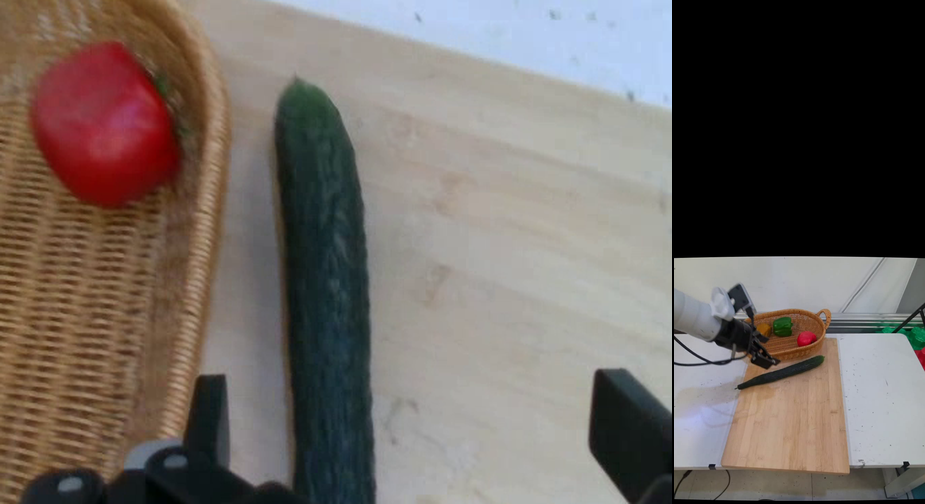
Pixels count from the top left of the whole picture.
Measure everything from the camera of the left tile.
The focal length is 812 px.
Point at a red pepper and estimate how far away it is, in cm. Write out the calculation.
Location: (102, 123)
Endpoints: (63, 61), (143, 194)
Apparent size = √((143 - 63)² + (194 - 61)²) = 155 px
True size ≈ 7.2 cm
Depth = focal length · true size / apparent size = 812 · 7.2 / 155 = 37.7 cm
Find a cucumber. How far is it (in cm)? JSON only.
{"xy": [328, 324], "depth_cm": 34.6}
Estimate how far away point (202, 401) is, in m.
0.160
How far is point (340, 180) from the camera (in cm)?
37.8
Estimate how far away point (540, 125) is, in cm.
42.0
